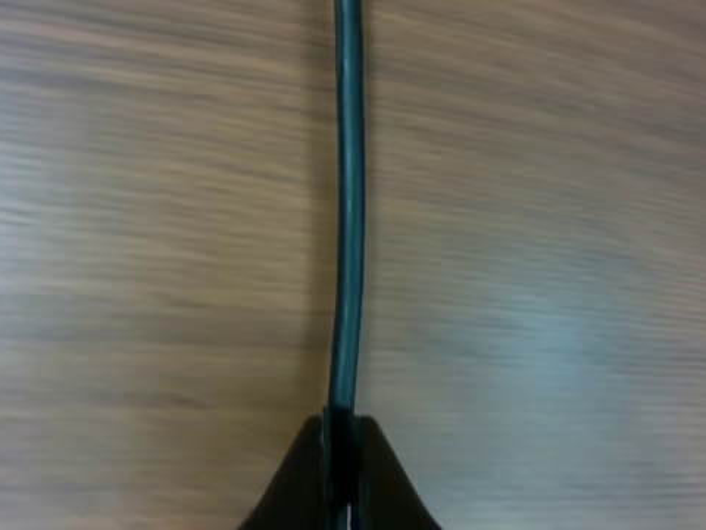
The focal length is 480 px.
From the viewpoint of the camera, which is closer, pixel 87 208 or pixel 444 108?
pixel 87 208

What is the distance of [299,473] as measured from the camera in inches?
2.68

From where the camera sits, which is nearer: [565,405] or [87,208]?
[87,208]

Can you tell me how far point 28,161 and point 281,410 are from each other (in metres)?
0.070

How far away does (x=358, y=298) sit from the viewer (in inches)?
4.08

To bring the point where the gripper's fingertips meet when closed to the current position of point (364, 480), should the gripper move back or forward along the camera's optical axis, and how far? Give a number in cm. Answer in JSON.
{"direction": "back", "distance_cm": 2.8}

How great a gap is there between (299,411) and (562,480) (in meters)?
0.073

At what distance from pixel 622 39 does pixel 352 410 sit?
4.63 inches

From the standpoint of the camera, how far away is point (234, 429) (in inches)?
3.95

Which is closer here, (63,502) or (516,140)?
(63,502)

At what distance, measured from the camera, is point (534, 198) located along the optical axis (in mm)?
119

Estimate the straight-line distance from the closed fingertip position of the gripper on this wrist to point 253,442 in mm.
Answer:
20

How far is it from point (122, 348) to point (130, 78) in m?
0.054

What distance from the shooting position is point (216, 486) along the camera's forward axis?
0.100 m

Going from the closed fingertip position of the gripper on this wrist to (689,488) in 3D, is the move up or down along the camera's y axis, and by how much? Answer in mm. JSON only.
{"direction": "down", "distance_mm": 28}

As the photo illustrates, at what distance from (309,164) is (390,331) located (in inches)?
1.64

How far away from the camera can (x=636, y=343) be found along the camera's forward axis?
0.423ft

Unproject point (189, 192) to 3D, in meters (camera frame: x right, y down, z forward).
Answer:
(-0.034, -0.015, 0.097)

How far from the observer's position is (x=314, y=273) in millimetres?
104

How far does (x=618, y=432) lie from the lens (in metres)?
0.128

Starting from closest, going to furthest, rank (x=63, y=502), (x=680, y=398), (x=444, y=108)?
(x=63, y=502)
(x=444, y=108)
(x=680, y=398)

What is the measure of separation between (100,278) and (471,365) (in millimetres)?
84

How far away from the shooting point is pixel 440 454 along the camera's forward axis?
0.114m

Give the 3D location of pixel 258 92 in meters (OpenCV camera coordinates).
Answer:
(-0.020, -0.037, 0.100)

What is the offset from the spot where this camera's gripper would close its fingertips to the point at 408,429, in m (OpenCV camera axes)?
(0.015, 0.004, 0.016)

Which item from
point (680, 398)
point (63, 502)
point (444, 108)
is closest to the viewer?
point (63, 502)

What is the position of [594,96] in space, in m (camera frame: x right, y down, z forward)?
(0.062, -0.044, 0.124)
